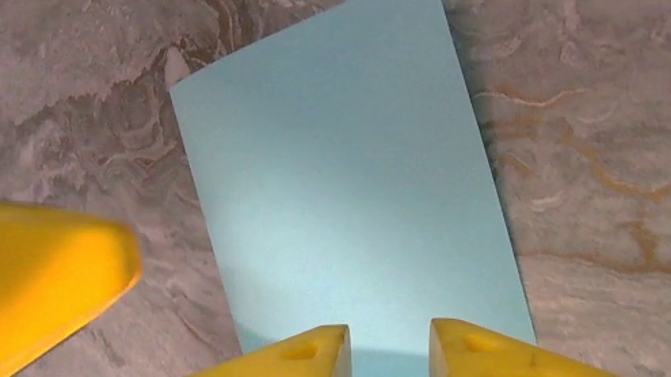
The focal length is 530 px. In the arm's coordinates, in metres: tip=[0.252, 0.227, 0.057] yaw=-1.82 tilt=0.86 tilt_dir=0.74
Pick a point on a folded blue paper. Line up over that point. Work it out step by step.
Folded blue paper: pixel (343, 187)
Spot straight below the gripper: (511, 296)
Error right in the image ≈ -0.045 m
Error up in the image ≈ 0.024 m
Image right, in the arm's axes = (cos(yaw), sin(yaw)) = (cos(-1.82), sin(-1.82)) = (-0.247, -0.969)
Image up, in the arm's axes = (-sin(yaw), cos(yaw)) = (0.969, -0.247)
Move = error right × image right + error up × image up = -0.045 × (-0.247, -0.969) + 0.024 × (0.969, -0.247) = (0.034, 0.038) m
New position = tip + move = (0.252, 0.227) + (0.034, 0.038) = (0.286, 0.265) m
Distance to move = √(0.034² + 0.038²) = 0.051 m
Lined up before the move (within 0.02 m)? 0.051 ≥ 0.02, so no
